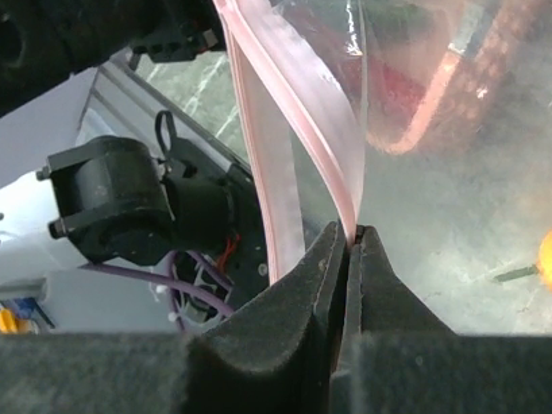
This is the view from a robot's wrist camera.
As far as I can tell, the point at 135,302 is 64 centimetres from the camera.
The point at 74,198 lies at a distance from the point at 189,308 of about 18 centimetres.
From the viewpoint of this photo, the point at 74,198 is 43 centimetres away.
The depth of the point at 127,312 is 65 centimetres.
The direct distance between the point at 374,278 and the point at 14,37 works out to 24 centimetres.
In camera coordinates, the point at 189,308 has a depth of 57 centimetres.
The straight-line distance between the point at 135,302 and the point at 127,312 is 2 centimetres.
The point at 401,314 has a depth from the camera of 9 centimetres.
